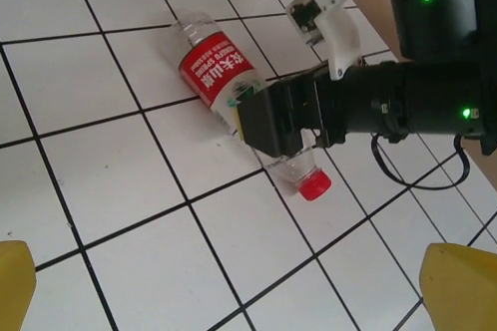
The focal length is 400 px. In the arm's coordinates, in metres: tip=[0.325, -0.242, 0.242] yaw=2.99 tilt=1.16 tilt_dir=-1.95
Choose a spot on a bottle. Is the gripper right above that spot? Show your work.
Bottle: pixel (214, 66)
Where the gripper would land: below the picture
Error right in the picture ≈ 0.078 m
Error up in the picture ≈ 0.250 m
Picture right, in the arm's axes = (cos(yaw), sin(yaw)) = (cos(2.99), sin(2.99)) = (-0.989, 0.151)
Picture up, in the arm's axes = (-sin(yaw), cos(yaw)) = (-0.151, -0.989)
Move = error right × picture right + error up × picture up = 0.078 × (-0.989, 0.151) + 0.250 × (-0.151, -0.989) = (-0.115, -0.235) m
Goal = tip + move = (0.325, -0.242) + (-0.115, -0.235) = (0.210, -0.477) m
Distance to move = √((-0.115)² + (-0.235)²) = 0.262 m
Lined up (within 0.02 m)? 0.262 ≥ 0.02, so no
